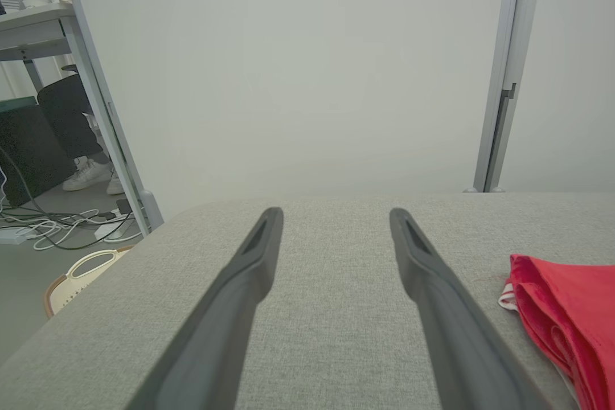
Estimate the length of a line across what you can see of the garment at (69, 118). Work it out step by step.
Physical size ≈ 40.6 cm
Edges: (56, 82), (82, 155)
Size in pixels = √((82 − 56)² + (155 − 82)²) = 77 px
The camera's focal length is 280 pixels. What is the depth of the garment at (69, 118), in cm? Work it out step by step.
Depth = focal length × physical size / size in pixels = 280 × 40.6 / 77 = 147.6 cm
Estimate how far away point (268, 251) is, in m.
0.08
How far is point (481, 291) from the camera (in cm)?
25.7
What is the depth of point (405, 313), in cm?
24.3
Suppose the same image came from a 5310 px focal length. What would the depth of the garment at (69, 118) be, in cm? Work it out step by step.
Depth = focal length × physical size / size in pixels = 5310 × 40.6 / 77 = 2799.8 cm
